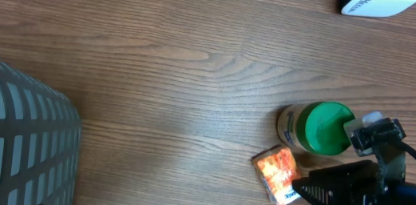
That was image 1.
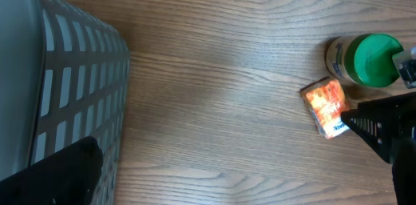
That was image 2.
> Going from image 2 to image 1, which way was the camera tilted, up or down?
up
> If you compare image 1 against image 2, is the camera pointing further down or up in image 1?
up
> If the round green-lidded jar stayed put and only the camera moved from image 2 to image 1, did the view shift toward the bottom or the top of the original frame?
the top
